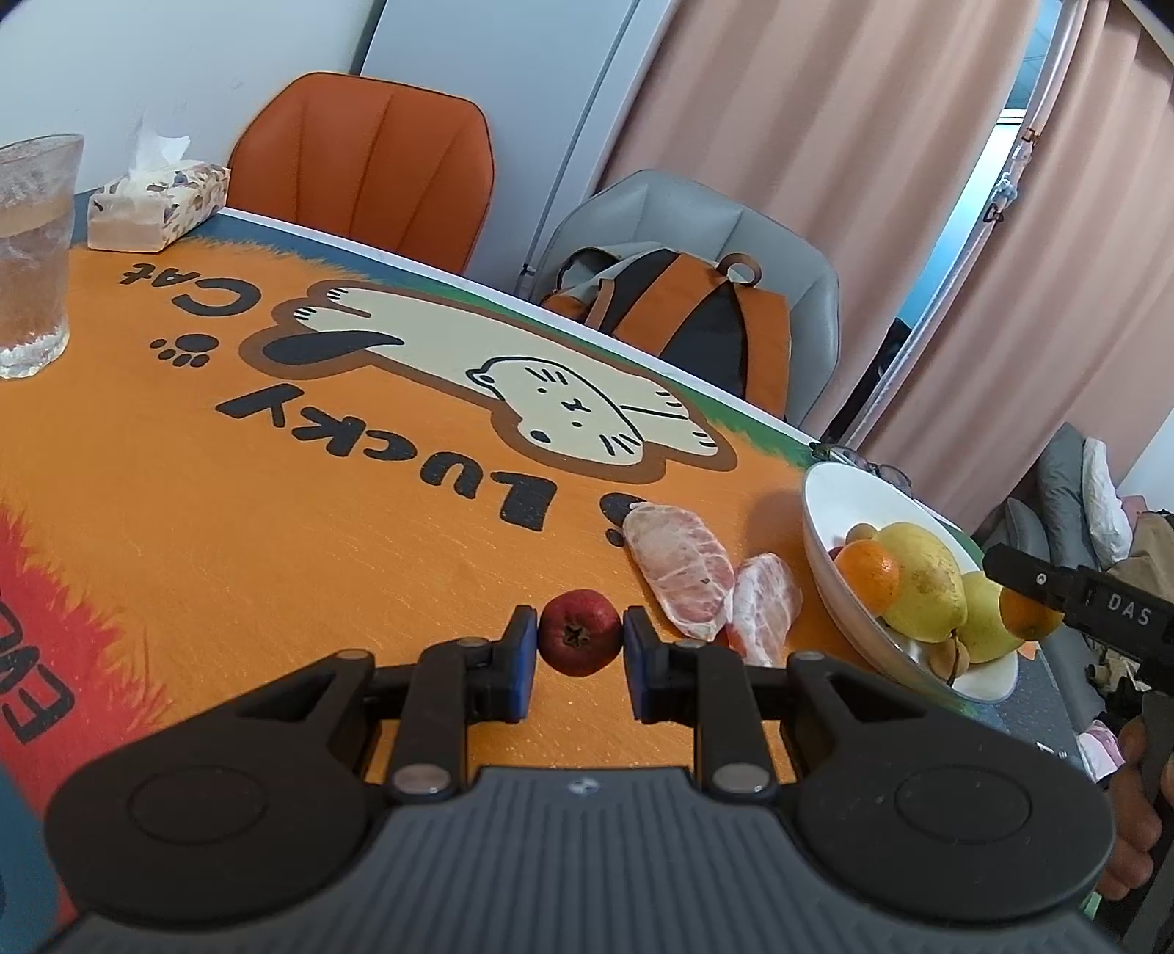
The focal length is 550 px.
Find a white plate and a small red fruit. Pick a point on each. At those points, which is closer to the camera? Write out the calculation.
White plate: pixel (841, 494), depth: about 35.9 cm
Small red fruit: pixel (580, 637), depth: about 13.6 cm
Comparison: 13.6 < 35.9
Answer: small red fruit
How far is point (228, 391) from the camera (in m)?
0.24
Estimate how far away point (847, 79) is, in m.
1.01
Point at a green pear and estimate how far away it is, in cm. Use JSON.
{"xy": [927, 610], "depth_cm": 25.8}
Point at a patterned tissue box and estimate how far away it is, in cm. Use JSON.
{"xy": [161, 210], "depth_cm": 29.1}
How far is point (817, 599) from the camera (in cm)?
30.1
